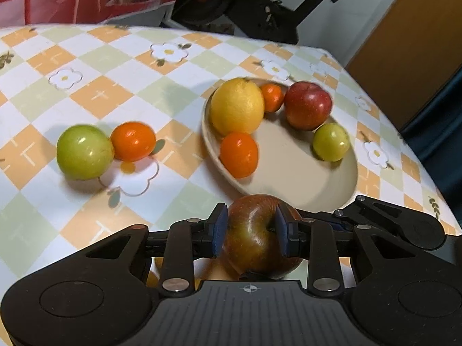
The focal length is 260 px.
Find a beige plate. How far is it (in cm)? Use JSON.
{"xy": [325, 188], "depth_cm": 28.1}
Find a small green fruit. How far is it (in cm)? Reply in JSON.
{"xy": [331, 142], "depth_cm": 28.7}
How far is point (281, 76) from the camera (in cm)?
41.1
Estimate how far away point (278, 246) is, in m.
0.141
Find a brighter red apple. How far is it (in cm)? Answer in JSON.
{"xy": [307, 105], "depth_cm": 28.3}
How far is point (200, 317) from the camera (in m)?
0.049
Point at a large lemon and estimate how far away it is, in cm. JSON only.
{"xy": [237, 106], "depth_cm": 23.7}
